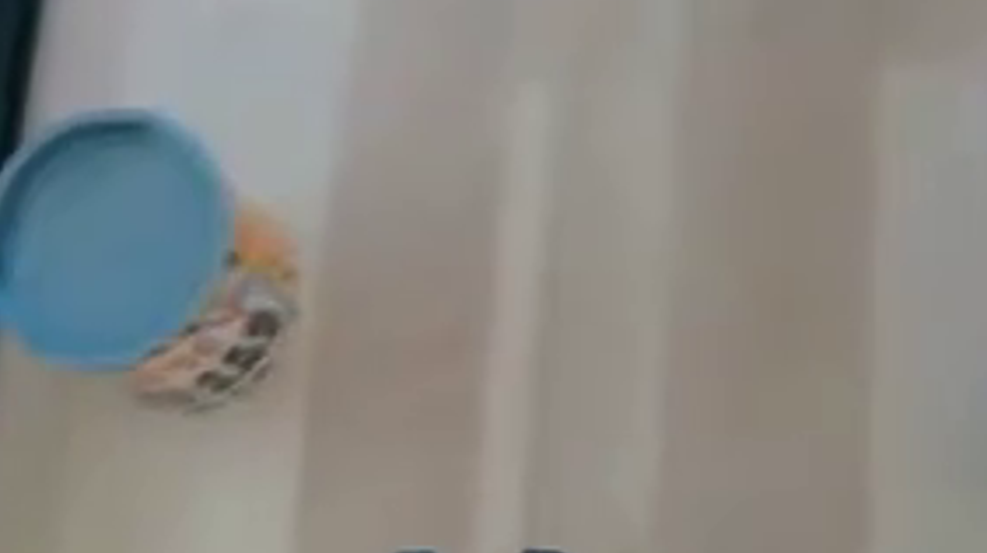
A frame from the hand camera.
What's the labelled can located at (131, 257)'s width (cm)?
8.4 cm

